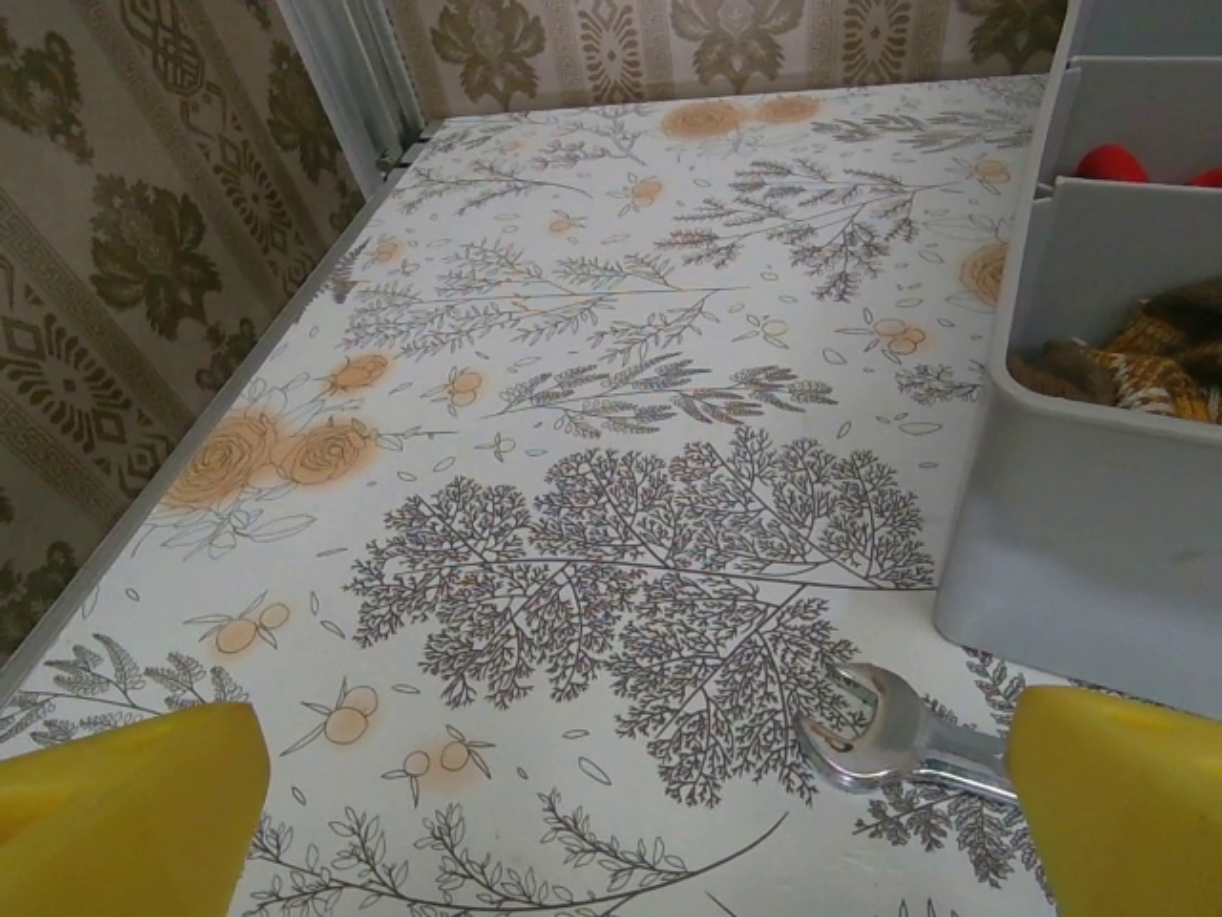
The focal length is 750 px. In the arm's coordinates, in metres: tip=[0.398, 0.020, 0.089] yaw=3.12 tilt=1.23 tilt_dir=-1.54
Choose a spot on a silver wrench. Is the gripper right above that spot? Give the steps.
Silver wrench: at (890, 746)
Spot straight below the gripper: (685, 891)
Offset right in the picture ~ 0.045 m
Offset up in the picture ~ 0.023 m
Picture right, in the arm's axes = (cos(yaw), sin(yaw)) = (cos(3.12), sin(3.12)) = (-1.000, 0.022)
Picture up, in the arm's axes = (-sin(yaw), cos(yaw)) = (-0.022, -1.000)
Move = offset right * picture right + offset up * picture up = 0.045 * (-1.000, 0.022) + 0.023 * (-0.022, -1.000) = (-0.046, -0.022) m
New position = tip + move = (0.398, 0.020) + (-0.046, -0.022) = (0.352, -0.002) m
Distance to move = sqrt((-0.046)**2 + (-0.022)**2) = 0.051 m
Lined up (within 0.02 m)? 0.051 >= 0.02, so no
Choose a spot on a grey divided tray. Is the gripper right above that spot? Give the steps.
Grey divided tray: at (1100, 516)
Spot straight below the gripper: (685, 891)
Offset right in the picture ~ 0.075 m
Offset up in the picture ~ 0.036 m
Picture right, in the arm's axes = (cos(yaw), sin(yaw)) = (cos(3.12), sin(3.12)) = (-1.000, 0.022)
Picture up, in the arm's axes = (-sin(yaw), cos(yaw)) = (-0.022, -1.000)
Move = offset right * picture right + offset up * picture up = 0.075 * (-1.000, 0.022) + 0.036 * (-0.022, -1.000) = (-0.076, -0.034) m
New position = tip + move = (0.398, 0.020) + (-0.076, -0.034) = (0.322, -0.014) m
Distance to move = sqrt((-0.076)**2 + (-0.034)**2) = 0.083 m
Lined up (within 0.02 m)? 0.083 >= 0.02, so no
